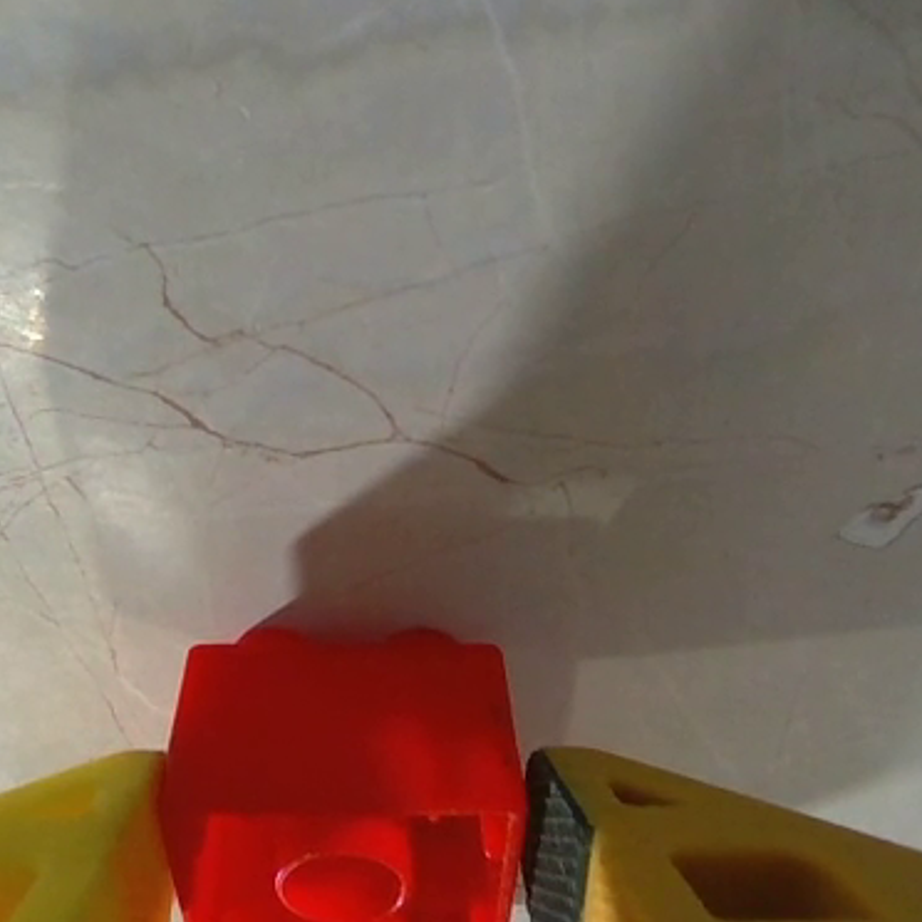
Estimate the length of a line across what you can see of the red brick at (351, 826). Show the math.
True size: about 3.1 cm
Edges: (162, 826), (521, 826)
Size in the image = 521 - 162 = 359 px
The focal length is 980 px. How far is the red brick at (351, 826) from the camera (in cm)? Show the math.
Distance = focal length * true size / size in the image = 980 * 3.1 / 359 = 8.5 cm
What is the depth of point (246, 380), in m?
0.087
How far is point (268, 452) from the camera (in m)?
0.091
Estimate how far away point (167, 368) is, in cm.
8.6
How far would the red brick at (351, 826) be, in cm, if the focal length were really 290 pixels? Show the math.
Distance = focal length * true size / size in the image = 290 * 3.1 / 359 = 2.5 cm
